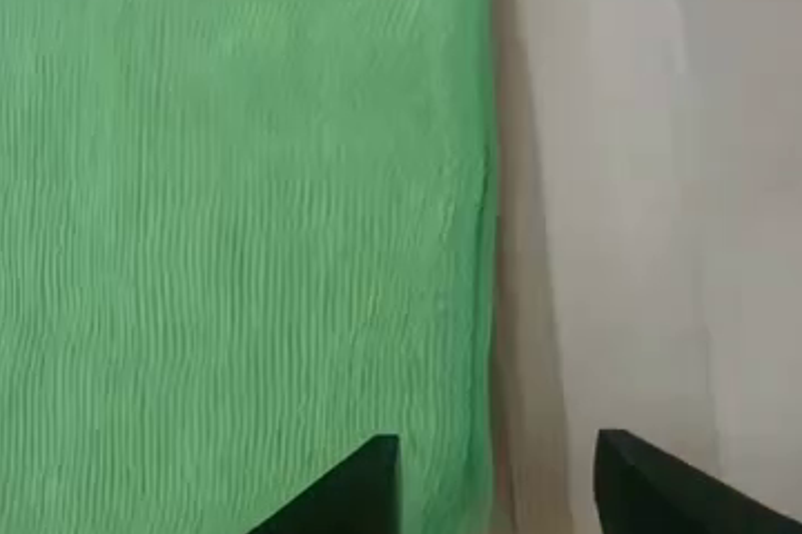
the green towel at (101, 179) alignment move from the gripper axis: left by 9 cm / up by 3 cm
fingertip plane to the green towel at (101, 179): 7 cm
